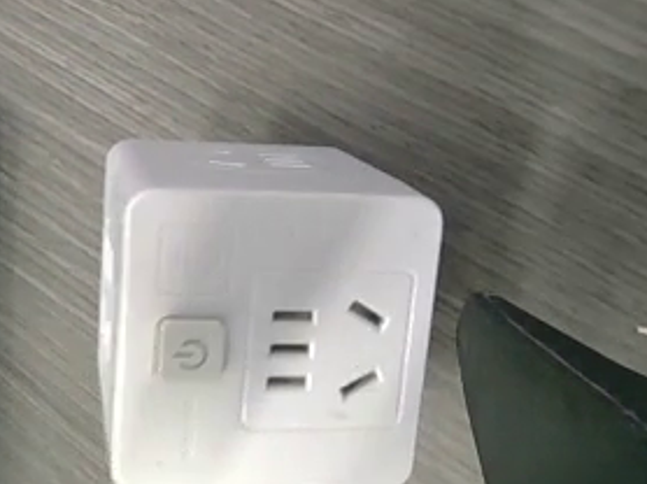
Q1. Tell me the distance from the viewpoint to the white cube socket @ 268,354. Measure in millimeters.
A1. I'd say 166 mm.

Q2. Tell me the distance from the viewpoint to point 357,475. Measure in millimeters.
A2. I'd say 178 mm.

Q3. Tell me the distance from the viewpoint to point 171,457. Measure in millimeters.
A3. I'd say 167 mm.

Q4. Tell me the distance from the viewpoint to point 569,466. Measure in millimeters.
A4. I'd say 109 mm.

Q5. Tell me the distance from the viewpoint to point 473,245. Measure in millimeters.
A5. I'd say 215 mm.

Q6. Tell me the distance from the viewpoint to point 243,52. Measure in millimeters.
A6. I'd say 232 mm.

